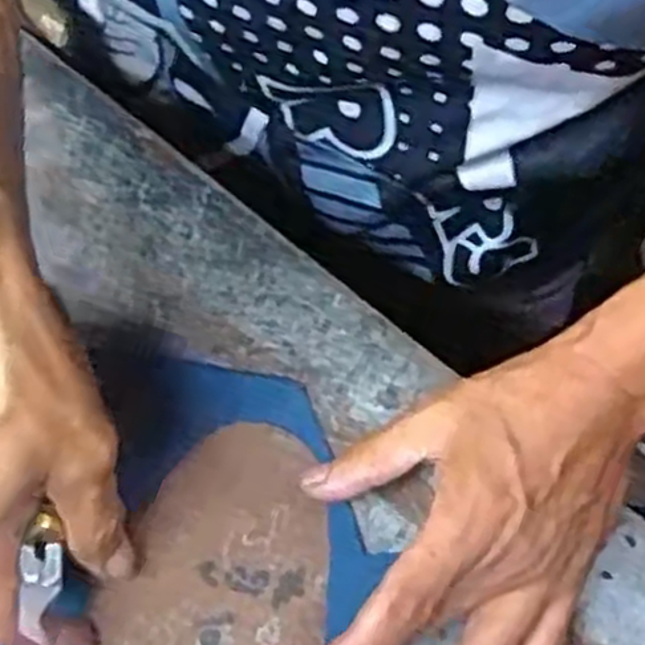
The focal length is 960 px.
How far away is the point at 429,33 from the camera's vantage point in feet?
1.04

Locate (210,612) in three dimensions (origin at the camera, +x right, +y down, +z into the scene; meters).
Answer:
(-0.044, 0.114, 0.377)

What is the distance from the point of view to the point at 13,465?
1.028 ft

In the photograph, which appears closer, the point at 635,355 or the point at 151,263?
the point at 635,355

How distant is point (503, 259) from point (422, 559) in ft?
0.83

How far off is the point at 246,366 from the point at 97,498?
0.332 feet

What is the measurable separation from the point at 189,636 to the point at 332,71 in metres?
0.22

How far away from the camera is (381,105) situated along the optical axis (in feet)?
1.29

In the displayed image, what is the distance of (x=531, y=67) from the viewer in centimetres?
32.0

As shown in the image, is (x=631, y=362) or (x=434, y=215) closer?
(x=631, y=362)

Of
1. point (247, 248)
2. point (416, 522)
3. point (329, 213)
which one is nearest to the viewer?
point (416, 522)

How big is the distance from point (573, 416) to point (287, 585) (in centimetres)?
13.1

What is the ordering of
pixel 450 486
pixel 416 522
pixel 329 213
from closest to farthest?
pixel 450 486, pixel 416 522, pixel 329 213

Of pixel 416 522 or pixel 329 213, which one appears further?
pixel 329 213

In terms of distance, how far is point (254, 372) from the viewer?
0.41 meters

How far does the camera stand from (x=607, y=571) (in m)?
0.38

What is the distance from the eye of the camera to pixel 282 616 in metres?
0.38

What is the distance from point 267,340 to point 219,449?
0.05 m

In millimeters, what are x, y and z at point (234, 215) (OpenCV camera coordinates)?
(-40, -48, 435)

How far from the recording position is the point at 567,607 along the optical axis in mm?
358

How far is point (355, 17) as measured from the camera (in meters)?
0.32

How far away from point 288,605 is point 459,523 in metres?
0.08

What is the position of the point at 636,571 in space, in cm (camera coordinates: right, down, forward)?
(12.7, 10.0, 38.1)
